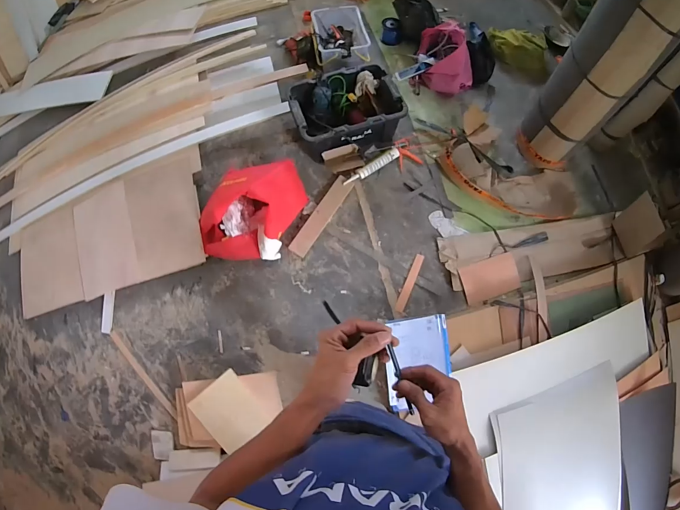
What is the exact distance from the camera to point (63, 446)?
4.016 feet

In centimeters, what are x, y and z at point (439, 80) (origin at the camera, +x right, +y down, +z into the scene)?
(45.4, -77.9, 145.7)

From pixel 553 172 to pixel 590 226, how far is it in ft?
1.072

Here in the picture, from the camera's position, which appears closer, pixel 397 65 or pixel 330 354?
pixel 330 354

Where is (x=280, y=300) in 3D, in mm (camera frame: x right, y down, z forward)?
(-240, 184, 1440)

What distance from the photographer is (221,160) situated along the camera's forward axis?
158.0cm

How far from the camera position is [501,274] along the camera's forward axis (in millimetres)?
1437

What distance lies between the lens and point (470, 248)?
1.486m

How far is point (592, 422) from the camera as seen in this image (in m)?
1.134

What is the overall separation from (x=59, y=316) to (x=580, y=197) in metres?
2.635

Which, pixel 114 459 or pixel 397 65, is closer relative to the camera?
pixel 114 459

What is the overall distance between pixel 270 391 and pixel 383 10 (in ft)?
6.903

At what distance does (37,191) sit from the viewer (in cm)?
146.0

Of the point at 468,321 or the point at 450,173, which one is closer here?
the point at 468,321

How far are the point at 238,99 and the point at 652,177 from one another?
7.802 feet

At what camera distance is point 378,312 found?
1.429m

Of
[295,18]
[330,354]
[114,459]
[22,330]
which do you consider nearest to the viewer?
[330,354]

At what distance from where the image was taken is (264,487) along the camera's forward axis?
11.52 inches

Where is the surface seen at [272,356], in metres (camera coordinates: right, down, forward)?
(-0.266, 0.404, 1.385)

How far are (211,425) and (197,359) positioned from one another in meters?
0.286

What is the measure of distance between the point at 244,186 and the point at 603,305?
1637mm

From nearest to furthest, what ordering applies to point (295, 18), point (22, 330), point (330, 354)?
point (330, 354)
point (22, 330)
point (295, 18)

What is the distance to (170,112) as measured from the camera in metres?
1.535
